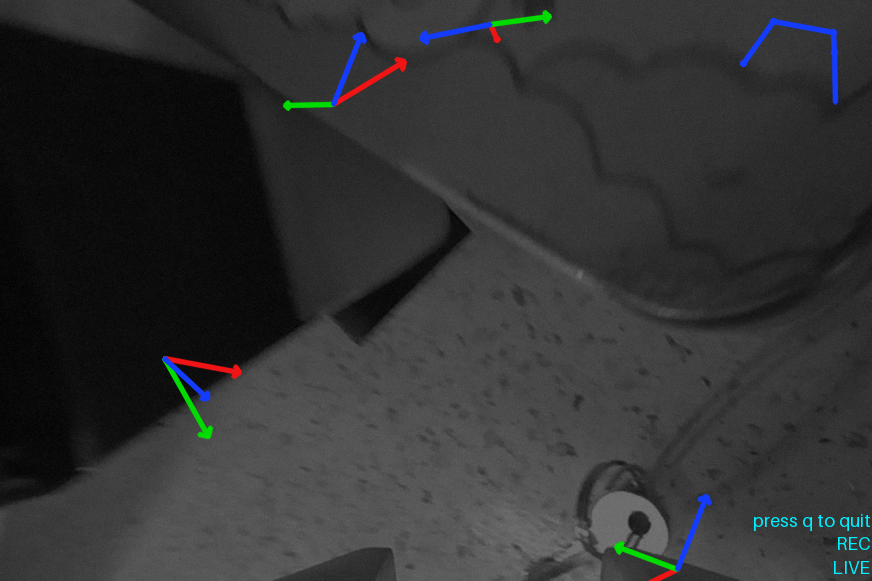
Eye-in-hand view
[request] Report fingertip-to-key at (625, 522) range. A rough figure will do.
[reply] 5 centimetres.
